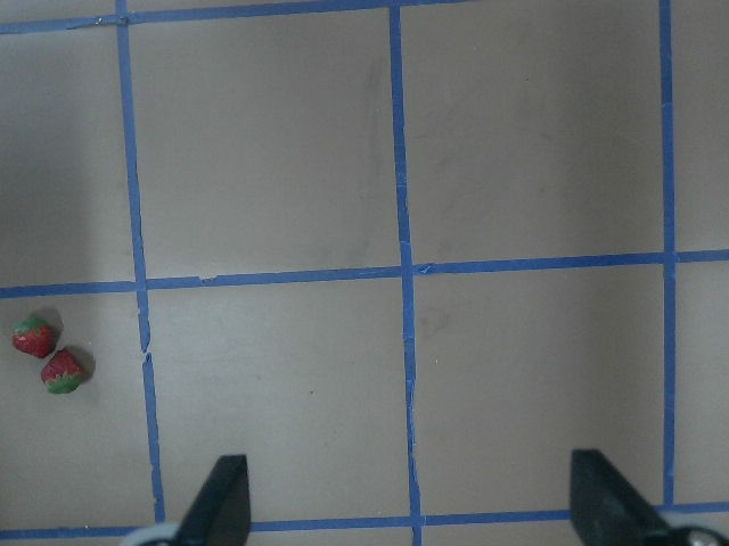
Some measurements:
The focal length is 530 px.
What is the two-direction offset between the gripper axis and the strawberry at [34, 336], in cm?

30.7 cm to the left and 2.8 cm down

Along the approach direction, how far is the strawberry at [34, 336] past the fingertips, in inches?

11.8 in

